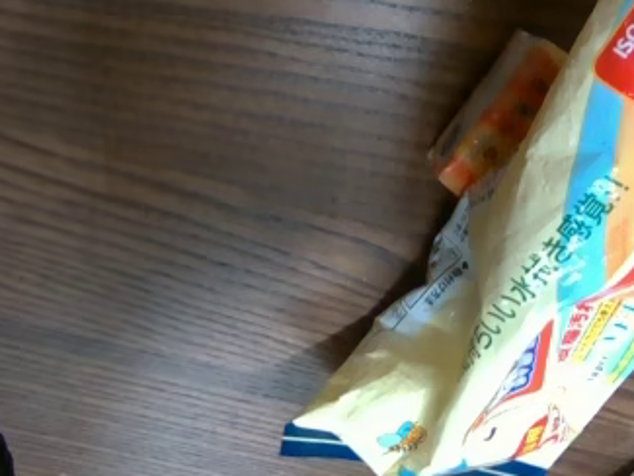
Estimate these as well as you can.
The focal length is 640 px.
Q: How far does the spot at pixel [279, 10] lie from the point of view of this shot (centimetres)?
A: 20.6
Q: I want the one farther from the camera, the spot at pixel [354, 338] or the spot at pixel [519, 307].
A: spot at pixel [354, 338]
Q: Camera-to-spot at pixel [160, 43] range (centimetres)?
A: 20.8
